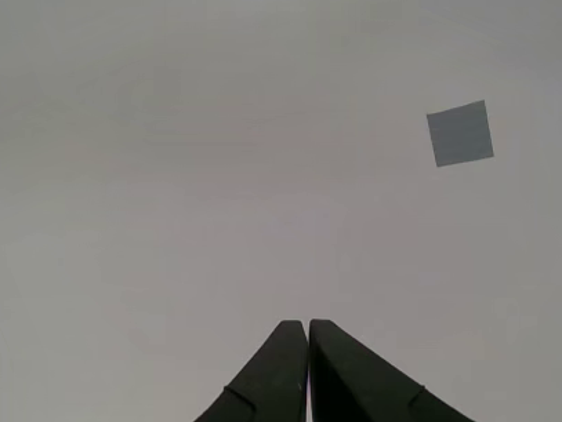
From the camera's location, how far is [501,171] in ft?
0.720

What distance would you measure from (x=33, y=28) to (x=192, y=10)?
87 millimetres

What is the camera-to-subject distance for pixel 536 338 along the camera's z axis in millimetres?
212

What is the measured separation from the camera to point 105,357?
0.829 ft

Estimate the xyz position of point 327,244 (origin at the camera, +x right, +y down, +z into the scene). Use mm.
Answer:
(20, 15, 233)

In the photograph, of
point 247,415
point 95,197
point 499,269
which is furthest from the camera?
point 95,197

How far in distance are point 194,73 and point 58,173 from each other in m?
0.084

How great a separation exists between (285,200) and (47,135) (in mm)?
127

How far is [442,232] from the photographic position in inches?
8.77

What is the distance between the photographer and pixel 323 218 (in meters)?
0.234

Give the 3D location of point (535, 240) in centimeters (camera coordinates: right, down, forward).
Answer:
(9.8, 1.2, 21.5)

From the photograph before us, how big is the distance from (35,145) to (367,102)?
0.165 meters

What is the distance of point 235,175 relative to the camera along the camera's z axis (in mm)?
244

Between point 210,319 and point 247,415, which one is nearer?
point 247,415

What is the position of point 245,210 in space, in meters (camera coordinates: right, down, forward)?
(-0.016, 0.000, 0.242)

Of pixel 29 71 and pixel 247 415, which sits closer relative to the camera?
pixel 247 415

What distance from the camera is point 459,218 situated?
0.728ft

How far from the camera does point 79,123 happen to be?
0.263m

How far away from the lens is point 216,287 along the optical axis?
0.242 meters

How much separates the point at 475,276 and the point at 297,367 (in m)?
0.159

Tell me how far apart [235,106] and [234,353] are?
0.112 meters

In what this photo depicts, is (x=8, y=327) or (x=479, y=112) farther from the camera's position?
(x=8, y=327)

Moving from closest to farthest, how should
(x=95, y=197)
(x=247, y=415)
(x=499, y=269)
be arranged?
(x=247, y=415)
(x=499, y=269)
(x=95, y=197)
